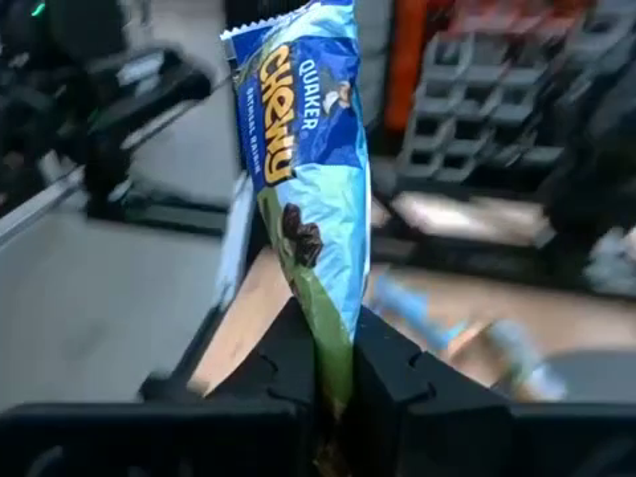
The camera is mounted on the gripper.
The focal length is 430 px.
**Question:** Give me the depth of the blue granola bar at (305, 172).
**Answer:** That's 88 mm.

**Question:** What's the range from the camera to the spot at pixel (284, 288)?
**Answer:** I'd estimate 508 mm.

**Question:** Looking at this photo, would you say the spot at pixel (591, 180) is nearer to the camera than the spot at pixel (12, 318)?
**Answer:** yep

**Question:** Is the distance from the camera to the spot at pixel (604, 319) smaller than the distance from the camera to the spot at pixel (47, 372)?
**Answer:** yep

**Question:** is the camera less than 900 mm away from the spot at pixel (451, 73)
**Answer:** nope

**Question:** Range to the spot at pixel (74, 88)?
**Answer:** It's 519 mm away.

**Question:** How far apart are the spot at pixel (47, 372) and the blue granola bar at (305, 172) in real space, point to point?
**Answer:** Close to 1558 mm.

